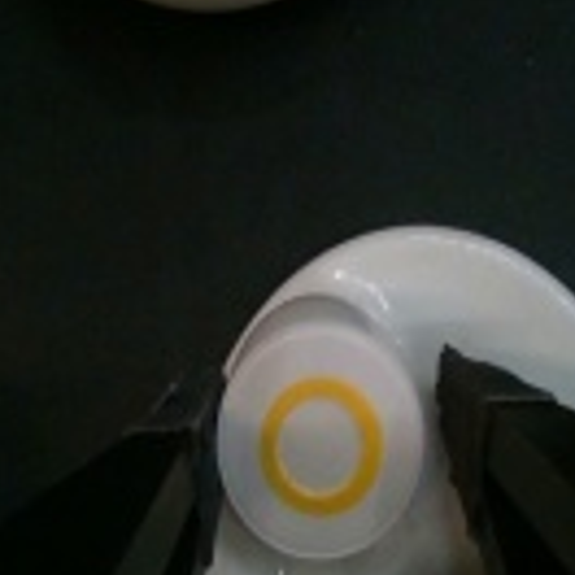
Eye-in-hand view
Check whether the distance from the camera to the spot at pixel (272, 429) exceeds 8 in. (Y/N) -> N
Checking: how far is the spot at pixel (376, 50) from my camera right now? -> about 6.9 in
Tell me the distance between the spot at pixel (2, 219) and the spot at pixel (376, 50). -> about 3.9 in
